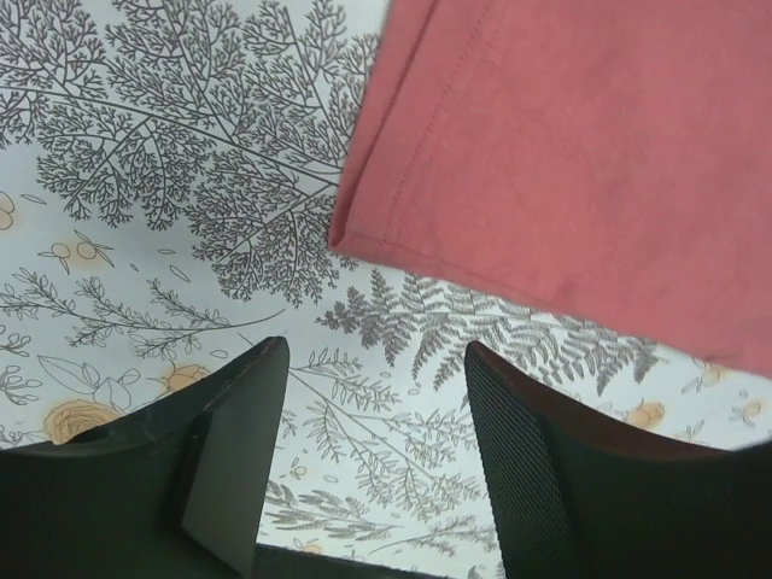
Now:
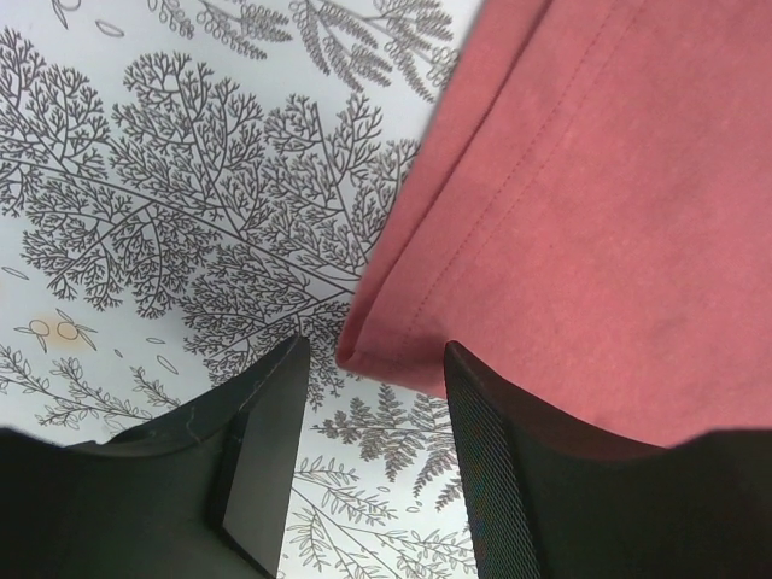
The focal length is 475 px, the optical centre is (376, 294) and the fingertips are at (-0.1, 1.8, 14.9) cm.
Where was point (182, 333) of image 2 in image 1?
[190, 241]
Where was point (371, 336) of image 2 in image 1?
[357, 223]
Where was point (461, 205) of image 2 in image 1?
[423, 90]
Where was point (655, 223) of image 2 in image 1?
[593, 89]
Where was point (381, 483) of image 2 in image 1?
[383, 368]
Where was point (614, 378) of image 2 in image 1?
[575, 241]
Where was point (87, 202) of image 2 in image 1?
[91, 122]
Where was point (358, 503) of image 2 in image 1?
[364, 391]
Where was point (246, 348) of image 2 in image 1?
[248, 249]
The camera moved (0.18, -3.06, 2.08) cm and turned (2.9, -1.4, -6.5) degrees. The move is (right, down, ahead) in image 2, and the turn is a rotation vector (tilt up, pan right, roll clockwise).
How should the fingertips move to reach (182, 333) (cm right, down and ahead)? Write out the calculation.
Match in image 1: (190, 241)
Lens distortion: small
With the camera's turn undone = (190, 241) rotated by (-2.9, 1.4, 6.5) degrees = (210, 246)
Shift in y = 246 - 333 = -87 px
Pixels from centre = 246 - 294 = -48 px
Depth = (focal length * move down - pixels from centre * move ahead) / shift = (475 * (-3.06) - (-48) * 2.08) / (-87) = (-1453.5 - (-99.84)) / (-87) = -1353.66 / (-87) = 15.6 cm
Right of the camera = (x - centre x) * depth / focal length = (182 - 376) * 15.6 / 475 = -6.4 cm
Down from the camera = (y - centre y) * depth / focal length = (333 - 294) * 15.6 / 475 = 1.3 cm
From the fingertips = (right, down, depth) - fingertips = (-6.4, 1.3, 15.6) - (-0.1, 1.8, 14.9) = (-6.3, -0.5, 0.7) cm
Between the fingers? no
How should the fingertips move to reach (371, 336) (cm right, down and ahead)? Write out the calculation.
Match in image 1: (357, 223)
Lens distortion: small
With the camera's turn undone = (357, 223) rotated by (-2.9, 1.4, 6.5) degrees = (375, 246)
Shift in y = 246 - 336 = -90 px
Pixels from centre = 246 - 294 = -48 px
Depth = (focal length * move down - pixels from centre * move ahead) / shift = (475 * (-3.06) - (-48) * 2.08) / (-90) = (-1453.5 - (-99.84)) / (-90) = -1353.66 / (-90) = 15.0 cm
Right of the camera = (x - centre x) * depth / focal length = (371 - 376) * 15.0 / 475 = -0.2 cm
Down from the camera = (y - centre y) * depth / focal length = (336 - 294) * 15.0 / 475 = 1.3 cm
From the fingertips = (right, down, depth) - fingertips = (-0.2, 1.3, 15.0) - (-0.1, 1.8, 14.9) = (-0.1, -0.5, 0.1) cm
Between the fingers? yes
